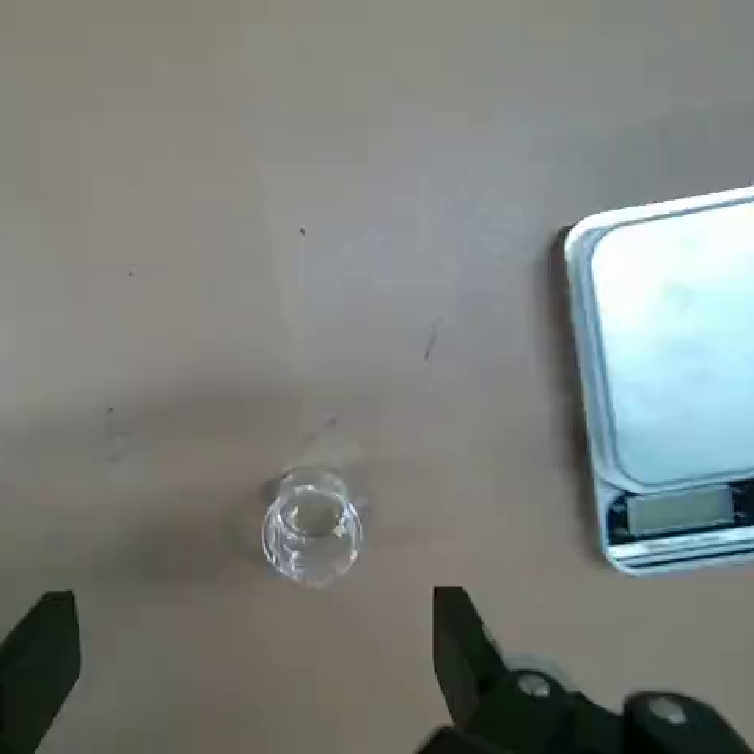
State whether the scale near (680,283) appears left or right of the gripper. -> Right.
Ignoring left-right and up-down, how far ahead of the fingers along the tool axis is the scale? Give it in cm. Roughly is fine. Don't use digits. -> Seventeen centimetres.
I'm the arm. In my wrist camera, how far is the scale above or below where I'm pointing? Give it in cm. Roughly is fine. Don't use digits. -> Nine centimetres up.
